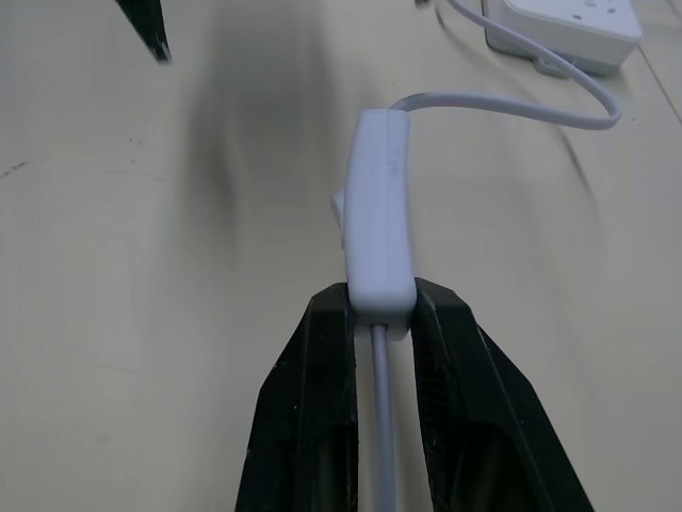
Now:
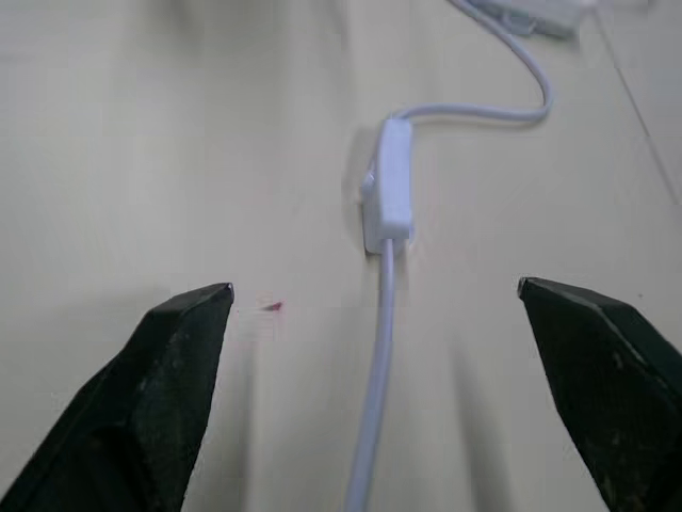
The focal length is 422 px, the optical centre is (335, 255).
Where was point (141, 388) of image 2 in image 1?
on the gripper
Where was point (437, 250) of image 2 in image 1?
hidden
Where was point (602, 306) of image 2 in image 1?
on the gripper
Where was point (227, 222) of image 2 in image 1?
[269, 337]
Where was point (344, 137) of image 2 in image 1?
hidden
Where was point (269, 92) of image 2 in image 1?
[300, 182]
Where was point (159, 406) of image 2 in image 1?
on the gripper
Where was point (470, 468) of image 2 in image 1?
out of view
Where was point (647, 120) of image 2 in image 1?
out of view
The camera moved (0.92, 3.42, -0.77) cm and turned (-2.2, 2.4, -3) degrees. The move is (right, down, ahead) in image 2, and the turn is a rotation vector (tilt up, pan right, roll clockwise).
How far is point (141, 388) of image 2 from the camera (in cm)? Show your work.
Same point in image 1: it moves with the camera, so can't triangulate
Depth by eye ≈ 6.0 cm
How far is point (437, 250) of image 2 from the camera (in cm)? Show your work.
Same point in image 1: hidden, so can't triangulate
Depth by eye ≈ 17.8 cm
